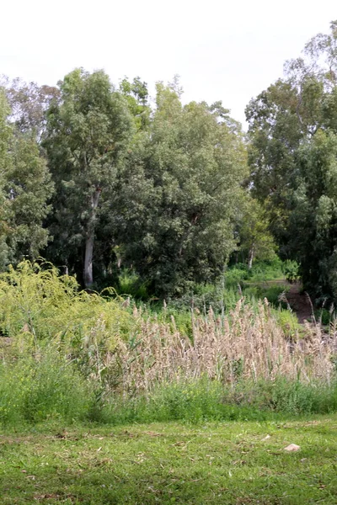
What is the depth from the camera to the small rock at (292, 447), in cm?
587.9
